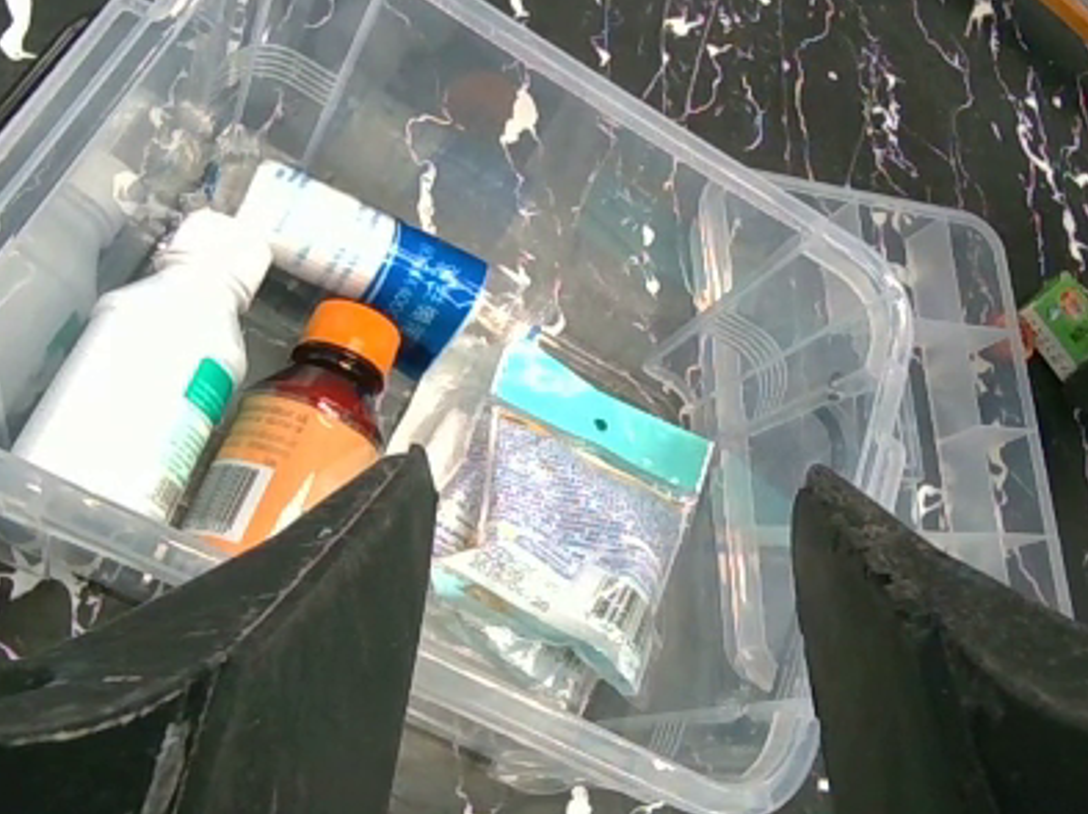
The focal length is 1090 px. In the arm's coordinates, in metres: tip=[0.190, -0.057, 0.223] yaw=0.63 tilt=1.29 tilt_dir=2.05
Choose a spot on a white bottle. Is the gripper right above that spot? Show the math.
White bottle: pixel (122, 426)
Going straight down, the gripper lands at: (300, 642)
Gap right in the image ≈ -0.060 m
Gap up in the image ≈ 0.048 m
Image right, in the arm's axes = (cos(yaw), sin(yaw)) = (cos(0.63), sin(0.63)) = (0.808, 0.589)
Image up, in the arm's axes = (-sin(yaw), cos(yaw)) = (-0.589, 0.808)
Move = gap right × image right + gap up × image up = -0.060 × (0.808, 0.589) + 0.048 × (-0.589, 0.808) = (-0.077, 0.003) m
Target = tip + move = (0.190, -0.057) + (-0.077, 0.003) = (0.113, -0.054) m
Length of the move = √((-0.077)² + 0.003²) = 0.077 m
Lined up (within 0.02 m)? 0.077 ≥ 0.02, so no
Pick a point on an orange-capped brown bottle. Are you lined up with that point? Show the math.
Orange-capped brown bottle: pixel (305, 434)
Going straight down, the gripper lands at: (300, 642)
Gap right in the image ≈ -0.013 m
Gap up in the image ≈ 0.052 m
Image right, in the arm's axes = (cos(yaw), sin(yaw)) = (cos(0.63), sin(0.63)) = (0.808, 0.589)
Image up, in the arm's axes = (-sin(yaw), cos(yaw)) = (-0.589, 0.808)
Move = gap right × image right + gap up × image up = -0.013 × (0.808, 0.589) + 0.052 × (-0.589, 0.808) = (-0.041, 0.034) m
Target = tip + move = (0.190, -0.057) + (-0.041, 0.034) = (0.149, -0.023) m
Length of the move = √((-0.041)² + 0.034²) = 0.053 m
Lined up (within 0.02 m)? 0.053 ≥ 0.02, so no
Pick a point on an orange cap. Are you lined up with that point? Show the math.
Orange cap: pixel (343, 324)
Going straight down, the gripper lands at: (300, 642)
Gap right in the image ≈ -0.004 m
Gap up in the image ≈ 0.091 m
Image right, in the arm's axes = (cos(yaw), sin(yaw)) = (cos(0.63), sin(0.63)) = (0.808, 0.589)
Image up, in the arm's axes = (-sin(yaw), cos(yaw)) = (-0.589, 0.808)
Move = gap right × image right + gap up × image up = -0.004 × (0.808, 0.589) + 0.091 × (-0.589, 0.808) = (-0.057, 0.071) m
Target = tip + move = (0.190, -0.057) + (-0.057, 0.071) = (0.133, 0.014) m
Length of the move = √((-0.057)² + 0.071²) = 0.091 m
Lined up (within 0.02 m)? 0.091 ≥ 0.02, so no
